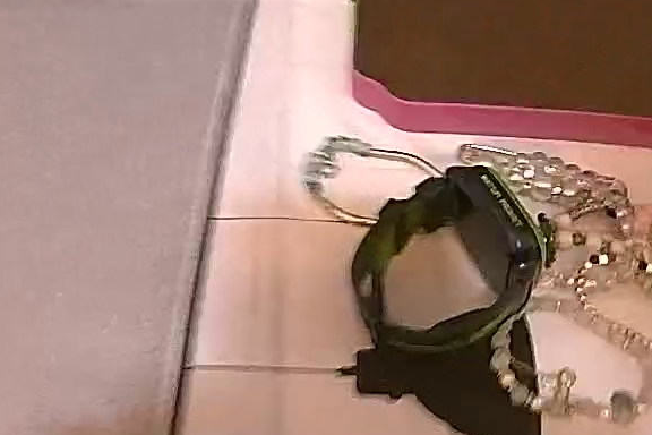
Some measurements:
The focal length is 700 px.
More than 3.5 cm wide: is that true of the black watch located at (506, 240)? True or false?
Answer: true
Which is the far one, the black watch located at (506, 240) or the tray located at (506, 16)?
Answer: tray
